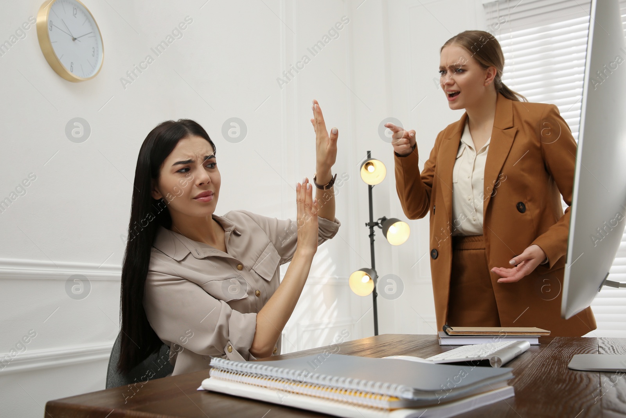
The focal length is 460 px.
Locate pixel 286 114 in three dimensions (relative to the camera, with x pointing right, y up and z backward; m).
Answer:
(-0.19, 0.67, -3.27)

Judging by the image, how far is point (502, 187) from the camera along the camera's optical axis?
1.62 m

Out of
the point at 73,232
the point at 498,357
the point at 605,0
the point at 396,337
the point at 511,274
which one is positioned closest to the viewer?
the point at 605,0

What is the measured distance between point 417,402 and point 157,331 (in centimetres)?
89

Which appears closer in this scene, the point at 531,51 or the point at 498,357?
the point at 498,357

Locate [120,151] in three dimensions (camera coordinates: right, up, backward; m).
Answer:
(-0.85, 0.26, -2.02)

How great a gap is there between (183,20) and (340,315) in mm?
2453

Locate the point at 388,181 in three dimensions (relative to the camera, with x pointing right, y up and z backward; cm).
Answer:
(65, 23, -393)

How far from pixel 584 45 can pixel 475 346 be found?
3.29 metres

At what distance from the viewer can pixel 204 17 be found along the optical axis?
2.59 m

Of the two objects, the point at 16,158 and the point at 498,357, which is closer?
the point at 498,357

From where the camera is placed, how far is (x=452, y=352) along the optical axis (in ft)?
2.75

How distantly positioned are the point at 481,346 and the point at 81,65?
1.80 m

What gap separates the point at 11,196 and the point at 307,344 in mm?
2168

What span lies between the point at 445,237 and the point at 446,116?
2283 mm

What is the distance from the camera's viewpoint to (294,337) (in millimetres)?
3084

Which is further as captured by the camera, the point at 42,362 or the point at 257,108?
the point at 257,108

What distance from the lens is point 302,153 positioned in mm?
3457

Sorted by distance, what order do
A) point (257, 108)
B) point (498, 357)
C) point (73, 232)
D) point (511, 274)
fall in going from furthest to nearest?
point (257, 108)
point (73, 232)
point (511, 274)
point (498, 357)

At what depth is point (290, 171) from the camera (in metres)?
3.26

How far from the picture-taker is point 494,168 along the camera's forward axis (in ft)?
5.36

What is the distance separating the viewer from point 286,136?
10.6 ft

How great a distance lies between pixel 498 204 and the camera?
1.62 m
